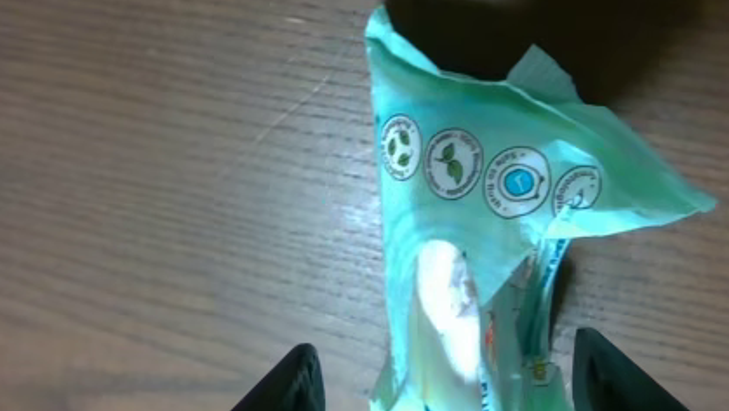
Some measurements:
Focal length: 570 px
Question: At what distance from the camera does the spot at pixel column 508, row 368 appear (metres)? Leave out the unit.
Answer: 0.132

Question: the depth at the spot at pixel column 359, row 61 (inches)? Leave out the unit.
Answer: 5.8

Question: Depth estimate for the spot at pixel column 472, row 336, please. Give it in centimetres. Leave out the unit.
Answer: 11.9

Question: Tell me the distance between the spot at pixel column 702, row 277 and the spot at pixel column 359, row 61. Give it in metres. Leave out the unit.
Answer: 0.109

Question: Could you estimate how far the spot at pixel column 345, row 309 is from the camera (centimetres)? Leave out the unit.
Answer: 18.4

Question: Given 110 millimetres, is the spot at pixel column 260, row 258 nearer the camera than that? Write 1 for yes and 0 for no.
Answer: 0

